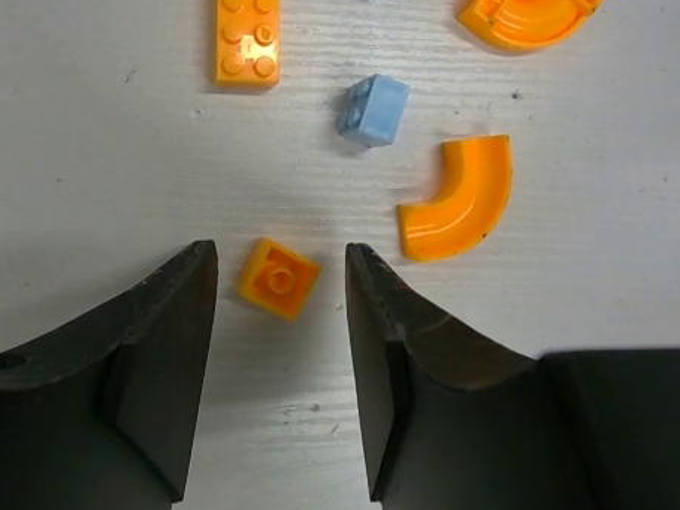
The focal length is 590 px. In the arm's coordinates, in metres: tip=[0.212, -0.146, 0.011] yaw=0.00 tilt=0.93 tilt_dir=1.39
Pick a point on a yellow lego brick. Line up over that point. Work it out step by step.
Yellow lego brick: at (275, 280)
Where the gripper would land: (287, 254)
Error right in the image ≈ -0.003 m
Error up in the image ≈ -0.006 m
Image right, in the arm's axes = (cos(yaw), sin(yaw)) = (cos(0.00), sin(0.00)) = (1.000, 0.000)
Image up, in the arm's axes = (-sin(yaw), cos(yaw)) = (0.000, 1.000)
Move = error right × image right + error up × image up = -0.003 × (1.000, 0.000) + (-0.006) × (0.000, 1.000) = (-0.003, -0.006) m
New position = tip + move = (0.212, -0.146) + (-0.003, -0.006) = (0.209, -0.152) m
Distance to move = √((-0.003)² + (-0.006)²) = 0.007 m
Lined up to begin with (within 0.02 m)? 0.007 < 0.02, so yes
